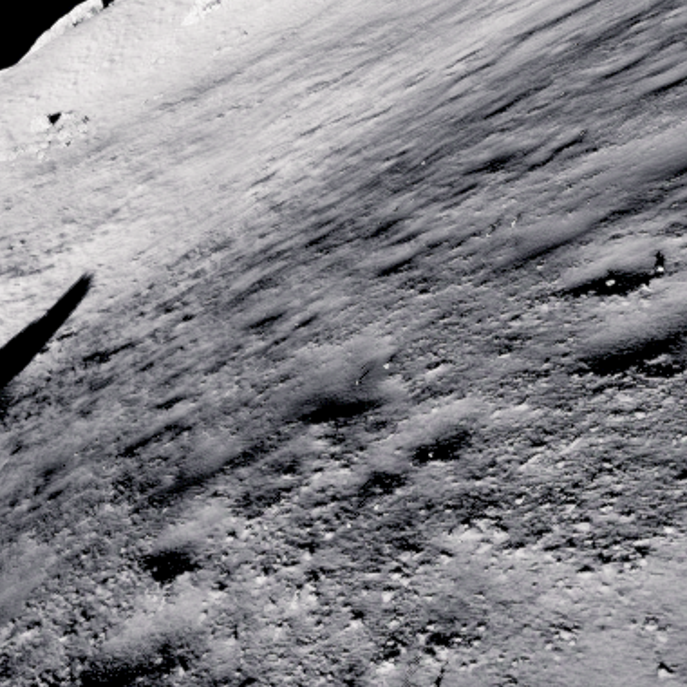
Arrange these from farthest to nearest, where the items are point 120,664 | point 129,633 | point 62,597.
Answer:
point 62,597 → point 129,633 → point 120,664

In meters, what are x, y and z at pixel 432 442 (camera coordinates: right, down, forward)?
(0.62, 0.72, 4.11)

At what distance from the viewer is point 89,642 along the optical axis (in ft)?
13.1

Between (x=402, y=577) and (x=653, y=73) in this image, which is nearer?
(x=402, y=577)

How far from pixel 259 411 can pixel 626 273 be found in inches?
142

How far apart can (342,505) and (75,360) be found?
1678 cm

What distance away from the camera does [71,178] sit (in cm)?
4607

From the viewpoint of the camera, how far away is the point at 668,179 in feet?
19.3

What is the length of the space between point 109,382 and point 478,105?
991 cm

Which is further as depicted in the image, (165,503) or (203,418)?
(203,418)

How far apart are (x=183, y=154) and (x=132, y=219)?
21.2ft

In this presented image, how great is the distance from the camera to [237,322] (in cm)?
991

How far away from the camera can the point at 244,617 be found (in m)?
3.48

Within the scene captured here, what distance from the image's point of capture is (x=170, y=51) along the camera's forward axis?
199 feet

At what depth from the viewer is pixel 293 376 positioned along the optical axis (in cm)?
650

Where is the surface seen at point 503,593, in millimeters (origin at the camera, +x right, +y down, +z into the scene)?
(785, 1249, 2807)

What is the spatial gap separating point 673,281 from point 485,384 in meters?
1.52

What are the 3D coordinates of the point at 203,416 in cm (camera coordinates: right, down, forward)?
(-176, 93, 702)

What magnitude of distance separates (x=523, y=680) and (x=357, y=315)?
4965mm

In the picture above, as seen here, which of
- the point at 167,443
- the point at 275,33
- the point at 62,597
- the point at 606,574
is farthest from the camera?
the point at 275,33

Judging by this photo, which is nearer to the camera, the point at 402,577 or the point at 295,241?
the point at 402,577

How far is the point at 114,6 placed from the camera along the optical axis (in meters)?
73.6

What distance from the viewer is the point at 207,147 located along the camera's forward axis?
3488cm
